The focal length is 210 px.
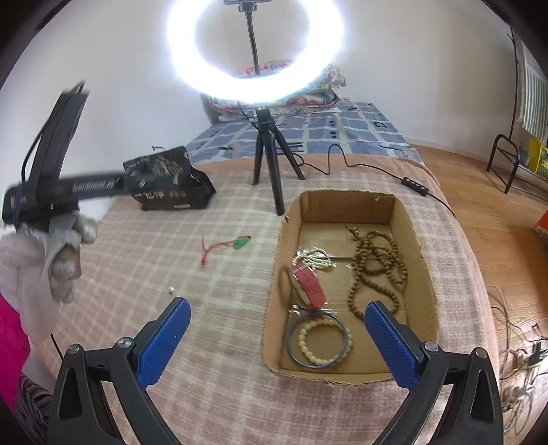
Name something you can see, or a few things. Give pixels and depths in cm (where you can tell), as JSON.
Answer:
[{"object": "white bead string", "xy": [314, 256]}, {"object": "brown bead string", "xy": [376, 260]}, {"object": "red strap", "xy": [308, 284], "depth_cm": 21.8}]

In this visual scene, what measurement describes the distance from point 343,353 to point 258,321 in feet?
0.371

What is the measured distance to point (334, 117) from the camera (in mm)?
903

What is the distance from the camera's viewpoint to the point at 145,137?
0.672 metres

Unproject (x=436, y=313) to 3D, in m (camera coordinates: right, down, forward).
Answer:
(0.163, 0.076, 0.157)

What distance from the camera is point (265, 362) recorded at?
0.539ft

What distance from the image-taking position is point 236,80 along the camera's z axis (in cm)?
27.0

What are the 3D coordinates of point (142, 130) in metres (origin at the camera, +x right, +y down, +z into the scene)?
(-0.541, -0.435, 0.652)

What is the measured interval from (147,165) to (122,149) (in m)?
0.345

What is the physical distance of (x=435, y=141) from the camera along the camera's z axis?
4.055 feet

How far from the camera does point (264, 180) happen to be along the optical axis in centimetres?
49.7

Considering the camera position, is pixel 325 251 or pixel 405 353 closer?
pixel 405 353

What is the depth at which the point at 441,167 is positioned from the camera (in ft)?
3.482

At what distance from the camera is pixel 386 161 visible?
496mm

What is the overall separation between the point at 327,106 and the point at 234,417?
1.245m

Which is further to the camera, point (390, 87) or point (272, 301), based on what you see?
point (390, 87)

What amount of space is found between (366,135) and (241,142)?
0.487m
